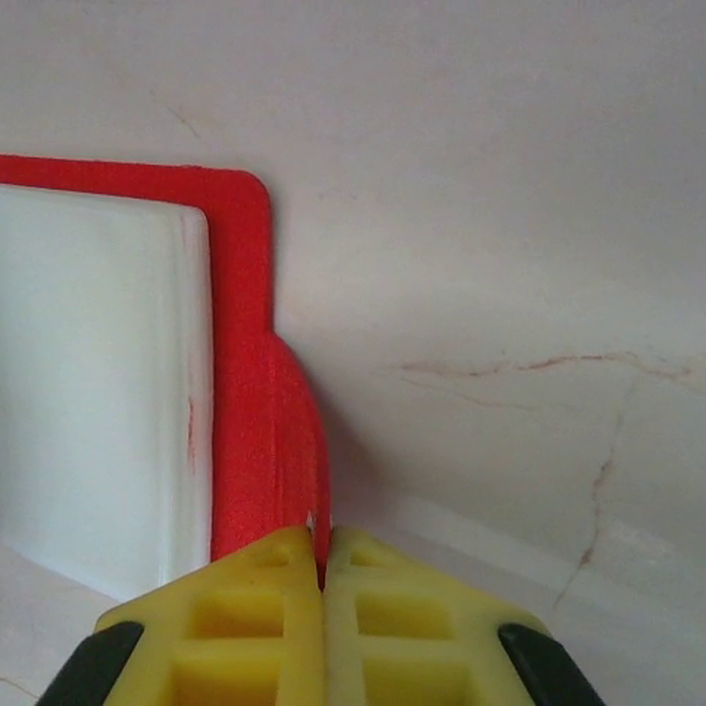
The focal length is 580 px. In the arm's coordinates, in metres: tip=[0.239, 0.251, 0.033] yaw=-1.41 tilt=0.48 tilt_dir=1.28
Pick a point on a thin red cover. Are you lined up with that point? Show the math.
Thin red cover: pixel (268, 444)
Where the gripper would land: (368, 498)
Error right in the image ≈ -0.021 m
Error up in the image ≈ 0.008 m
Image right, in the arm's axes = (cos(yaw), sin(yaw)) = (cos(-1.41), sin(-1.41)) = (0.160, -0.987)
Image up, in the arm's axes = (-sin(yaw), cos(yaw)) = (0.987, 0.160)
Move = error right × image right + error up × image up = -0.021 × (0.160, -0.987) + 0.008 × (0.987, 0.160) = (0.005, 0.022) m
Goal = tip + move = (0.239, 0.251) + (0.005, 0.022) = (0.244, 0.273) m
Distance to move = √(0.005² + 0.022²) = 0.023 m
Lined up (within 0.02 m)? 0.023 ≥ 0.02, so no
